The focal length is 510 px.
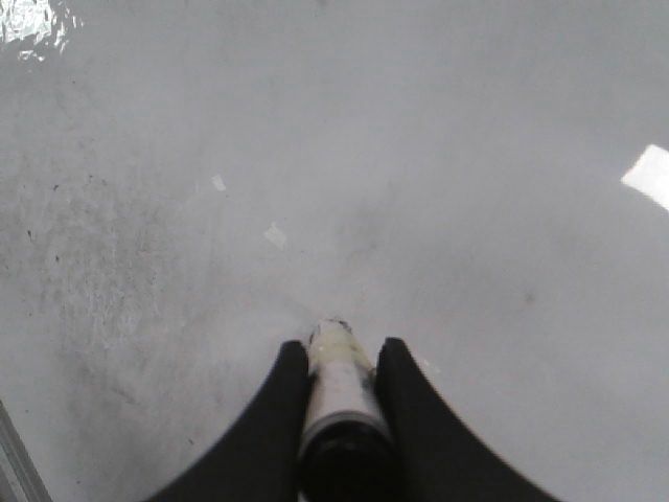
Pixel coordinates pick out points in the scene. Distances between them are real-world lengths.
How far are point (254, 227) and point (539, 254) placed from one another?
0.118 m

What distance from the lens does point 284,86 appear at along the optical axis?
0.786 ft

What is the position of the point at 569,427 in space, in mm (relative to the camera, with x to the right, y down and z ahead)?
(77, 62, 172)

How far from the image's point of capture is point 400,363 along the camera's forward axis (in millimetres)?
100

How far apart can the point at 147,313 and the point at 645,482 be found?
0.201 m

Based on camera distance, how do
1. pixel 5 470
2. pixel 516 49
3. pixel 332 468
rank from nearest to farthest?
pixel 332 468 → pixel 516 49 → pixel 5 470

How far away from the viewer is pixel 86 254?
0.252 meters

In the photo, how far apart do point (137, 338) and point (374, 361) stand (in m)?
0.110

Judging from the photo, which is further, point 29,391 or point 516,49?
point 29,391

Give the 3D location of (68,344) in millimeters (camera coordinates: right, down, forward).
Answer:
(-127, 49, 242)

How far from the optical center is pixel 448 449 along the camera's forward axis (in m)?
0.073

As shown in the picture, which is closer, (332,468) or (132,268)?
(332,468)

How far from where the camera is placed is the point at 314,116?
0.231m

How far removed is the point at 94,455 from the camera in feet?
0.735

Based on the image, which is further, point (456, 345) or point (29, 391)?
point (29, 391)

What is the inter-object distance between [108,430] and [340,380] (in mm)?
170

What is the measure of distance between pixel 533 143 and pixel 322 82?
9.6 cm

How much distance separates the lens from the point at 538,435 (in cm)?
17.4

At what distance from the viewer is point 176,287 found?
0.761 feet

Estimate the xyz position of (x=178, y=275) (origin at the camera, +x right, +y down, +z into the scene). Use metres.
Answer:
(-0.073, 0.016, 0.233)

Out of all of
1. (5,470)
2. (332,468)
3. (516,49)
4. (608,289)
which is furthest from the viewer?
(5,470)

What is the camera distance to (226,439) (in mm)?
75
